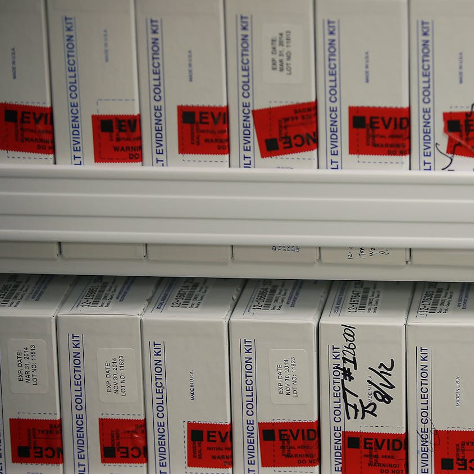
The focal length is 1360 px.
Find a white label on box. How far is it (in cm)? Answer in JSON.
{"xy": [283, 54], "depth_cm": 98.5}
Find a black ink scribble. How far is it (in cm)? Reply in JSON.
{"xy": [456, 143], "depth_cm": 99.4}
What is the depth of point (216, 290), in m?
1.07
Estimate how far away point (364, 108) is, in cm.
99.1
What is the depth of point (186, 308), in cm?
104.7
